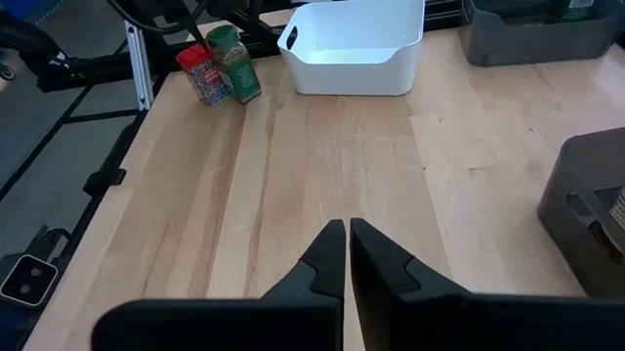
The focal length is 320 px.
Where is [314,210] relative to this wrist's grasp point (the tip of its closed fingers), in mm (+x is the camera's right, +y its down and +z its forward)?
(-9, 20, 245)

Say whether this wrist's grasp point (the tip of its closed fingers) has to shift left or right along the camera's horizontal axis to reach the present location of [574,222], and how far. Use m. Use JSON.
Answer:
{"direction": "right", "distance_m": 0.199}

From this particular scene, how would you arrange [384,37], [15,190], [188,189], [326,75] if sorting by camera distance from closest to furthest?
[188,189], [326,75], [384,37], [15,190]

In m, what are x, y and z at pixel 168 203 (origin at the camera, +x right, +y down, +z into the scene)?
(-0.184, 0.035, 0.399)

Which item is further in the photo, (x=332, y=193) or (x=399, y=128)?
(x=399, y=128)

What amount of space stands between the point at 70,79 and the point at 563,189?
82.2 cm

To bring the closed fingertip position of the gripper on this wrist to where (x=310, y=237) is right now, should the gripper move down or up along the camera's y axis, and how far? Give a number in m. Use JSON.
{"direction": "down", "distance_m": 0.046}

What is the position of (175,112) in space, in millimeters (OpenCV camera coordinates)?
(-231, -106, 525)

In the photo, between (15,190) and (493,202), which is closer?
(493,202)

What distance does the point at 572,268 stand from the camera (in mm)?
268

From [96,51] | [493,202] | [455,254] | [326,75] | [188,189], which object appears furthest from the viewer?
[96,51]

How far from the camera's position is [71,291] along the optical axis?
34.3 cm

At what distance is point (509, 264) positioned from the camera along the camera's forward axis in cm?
28.2

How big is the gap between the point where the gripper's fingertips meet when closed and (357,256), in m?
0.026

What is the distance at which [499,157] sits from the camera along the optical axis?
355 mm

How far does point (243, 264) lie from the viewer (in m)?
0.327

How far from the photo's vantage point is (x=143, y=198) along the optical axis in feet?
1.351

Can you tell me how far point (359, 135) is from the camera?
41.6 cm

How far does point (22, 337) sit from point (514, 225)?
50.2cm

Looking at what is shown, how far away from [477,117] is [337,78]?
0.192 meters

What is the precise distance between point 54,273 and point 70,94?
2.741 meters

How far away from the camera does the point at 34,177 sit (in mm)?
1846

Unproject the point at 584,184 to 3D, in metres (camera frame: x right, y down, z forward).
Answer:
(0.201, 0.006, 0.232)

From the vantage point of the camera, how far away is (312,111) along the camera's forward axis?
0.464 meters

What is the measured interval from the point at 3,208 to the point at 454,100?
2.317 m

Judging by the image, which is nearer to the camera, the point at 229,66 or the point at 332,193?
the point at 332,193

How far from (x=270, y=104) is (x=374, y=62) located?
6.68 inches
